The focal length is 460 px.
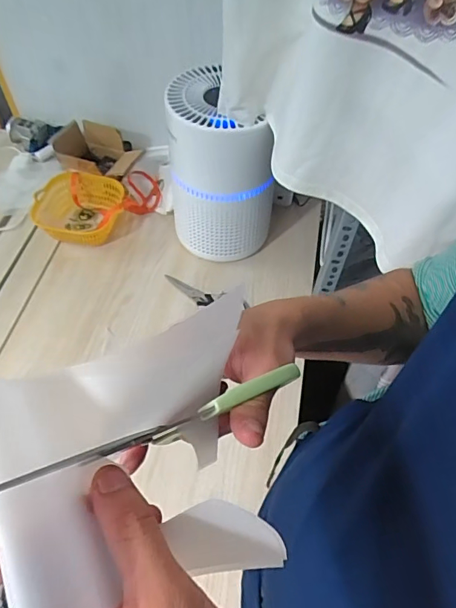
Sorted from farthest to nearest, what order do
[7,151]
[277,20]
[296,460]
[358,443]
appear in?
[7,151] > [277,20] > [296,460] > [358,443]

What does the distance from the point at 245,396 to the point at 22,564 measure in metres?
0.133

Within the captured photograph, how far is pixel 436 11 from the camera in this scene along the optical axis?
40.7cm

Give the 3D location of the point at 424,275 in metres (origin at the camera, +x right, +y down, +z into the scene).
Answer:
(0.185, -0.026, 0.428)

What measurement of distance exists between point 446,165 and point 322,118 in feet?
0.509

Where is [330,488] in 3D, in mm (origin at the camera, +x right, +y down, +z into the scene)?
(80, 144, 356)

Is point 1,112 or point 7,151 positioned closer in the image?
point 7,151

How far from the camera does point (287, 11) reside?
554 mm

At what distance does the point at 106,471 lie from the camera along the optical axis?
203 millimetres

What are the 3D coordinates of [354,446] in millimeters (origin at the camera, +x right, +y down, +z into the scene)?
(97, 110, 350)

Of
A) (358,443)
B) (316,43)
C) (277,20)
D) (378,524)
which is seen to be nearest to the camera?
(378,524)

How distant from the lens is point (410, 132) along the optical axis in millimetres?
482

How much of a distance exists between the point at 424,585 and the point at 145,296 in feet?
2.307

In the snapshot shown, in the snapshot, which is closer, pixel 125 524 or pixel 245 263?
pixel 125 524

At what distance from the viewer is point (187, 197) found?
0.808 meters

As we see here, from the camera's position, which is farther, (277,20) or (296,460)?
(277,20)

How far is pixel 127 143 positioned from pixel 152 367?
39.62 inches

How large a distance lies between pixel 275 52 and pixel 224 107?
11.5 centimetres

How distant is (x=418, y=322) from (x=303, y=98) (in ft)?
0.981

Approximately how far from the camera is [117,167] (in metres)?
0.962

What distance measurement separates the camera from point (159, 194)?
1.010 metres

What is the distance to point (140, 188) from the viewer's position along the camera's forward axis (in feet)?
3.316

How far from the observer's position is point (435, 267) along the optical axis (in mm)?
415
